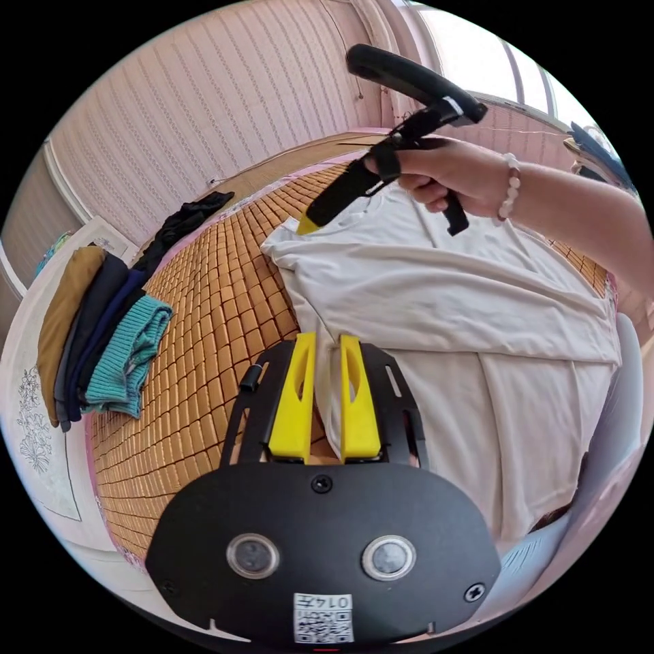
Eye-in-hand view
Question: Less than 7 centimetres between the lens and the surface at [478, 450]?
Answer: No

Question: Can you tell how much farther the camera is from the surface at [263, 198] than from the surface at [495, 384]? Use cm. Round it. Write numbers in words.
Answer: Forty-one centimetres

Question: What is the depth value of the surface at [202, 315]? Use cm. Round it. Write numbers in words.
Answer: Thirty-one centimetres

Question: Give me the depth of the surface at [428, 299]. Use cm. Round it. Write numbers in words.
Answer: Twenty-one centimetres

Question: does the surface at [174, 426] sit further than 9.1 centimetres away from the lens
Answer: Yes

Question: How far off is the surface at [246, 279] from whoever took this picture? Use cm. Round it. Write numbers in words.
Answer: Thirty-three centimetres

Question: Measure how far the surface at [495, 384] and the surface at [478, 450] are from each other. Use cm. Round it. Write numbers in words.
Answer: Seven centimetres

